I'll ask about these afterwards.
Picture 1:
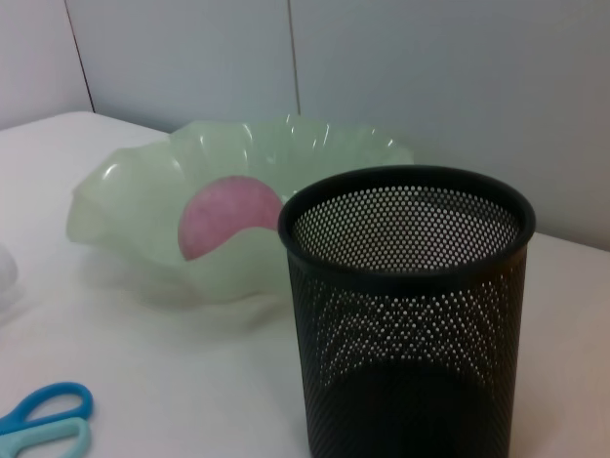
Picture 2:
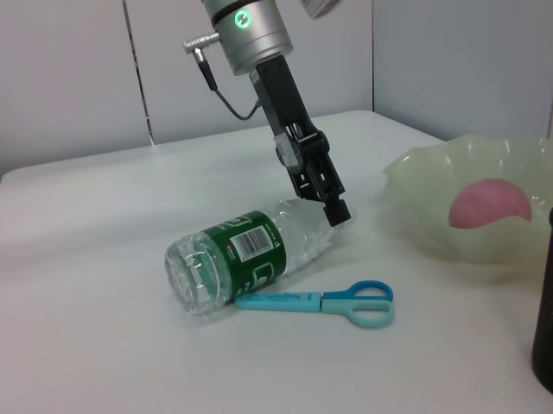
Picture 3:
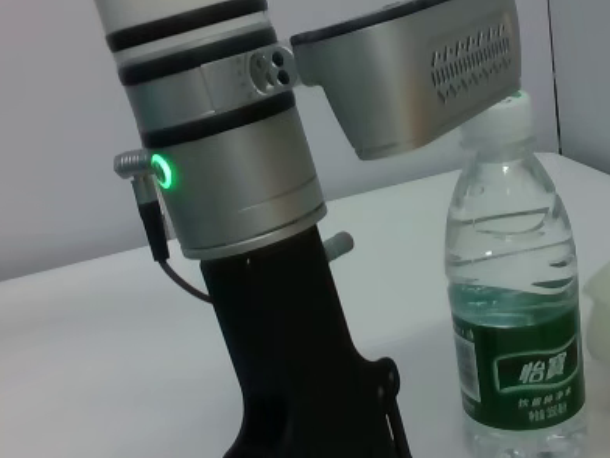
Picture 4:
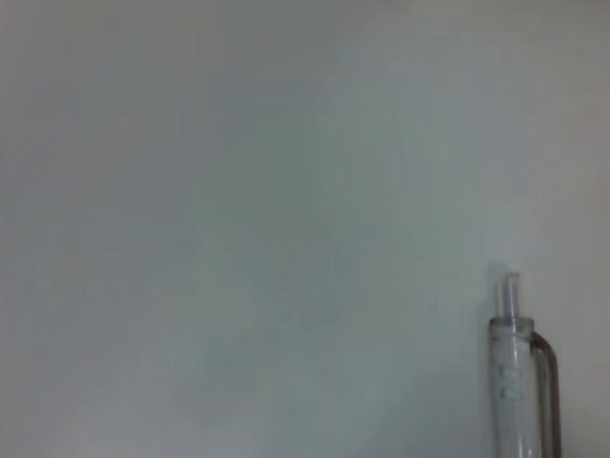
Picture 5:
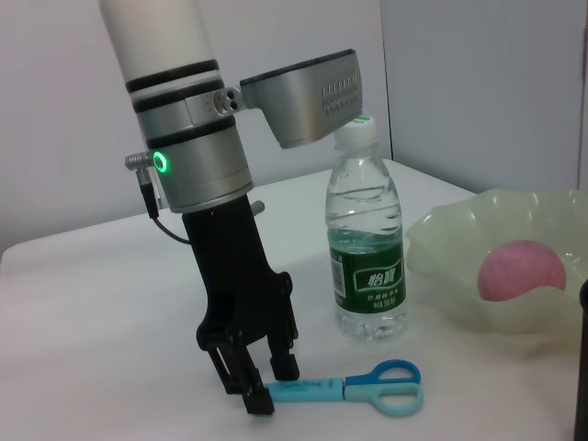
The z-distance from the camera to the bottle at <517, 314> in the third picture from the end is 41.0 cm.
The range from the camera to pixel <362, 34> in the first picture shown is 43.8 cm.
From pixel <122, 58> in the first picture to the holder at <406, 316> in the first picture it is 64.1 cm.
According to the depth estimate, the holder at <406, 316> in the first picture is 17.1 cm from the camera.
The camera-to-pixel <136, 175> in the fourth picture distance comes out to 21.9 cm.
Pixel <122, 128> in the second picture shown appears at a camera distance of 83.4 cm.
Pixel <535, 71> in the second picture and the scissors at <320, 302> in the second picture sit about 38.7 cm from each other.
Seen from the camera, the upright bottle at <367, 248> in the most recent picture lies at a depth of 42.6 cm.
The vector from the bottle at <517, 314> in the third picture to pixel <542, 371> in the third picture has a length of 3.1 cm.
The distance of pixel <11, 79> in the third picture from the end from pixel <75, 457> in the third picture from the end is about 38.2 cm.
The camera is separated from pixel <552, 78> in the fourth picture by 20.7 cm.
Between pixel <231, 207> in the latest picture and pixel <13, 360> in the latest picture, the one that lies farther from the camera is pixel <13, 360> in the latest picture.
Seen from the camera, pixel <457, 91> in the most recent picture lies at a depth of 75.7 cm.
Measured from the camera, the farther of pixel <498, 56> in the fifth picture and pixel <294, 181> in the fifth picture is pixel <294, 181> in the fifth picture.
